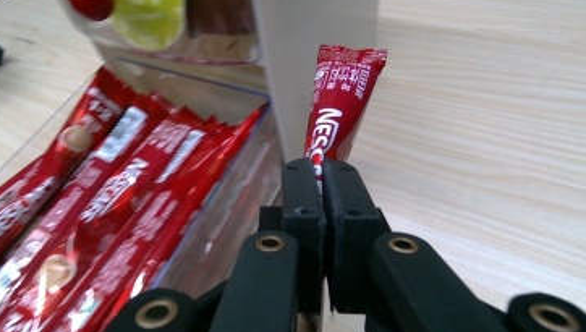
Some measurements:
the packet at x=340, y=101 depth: 11.8 centimetres.
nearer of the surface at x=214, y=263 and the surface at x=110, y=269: The surface at x=110, y=269.
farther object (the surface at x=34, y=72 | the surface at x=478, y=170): The surface at x=34, y=72.
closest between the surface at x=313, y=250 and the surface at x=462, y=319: The surface at x=462, y=319.
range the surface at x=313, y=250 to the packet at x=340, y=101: 5.9 centimetres.
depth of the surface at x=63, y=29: 42.3 centimetres.
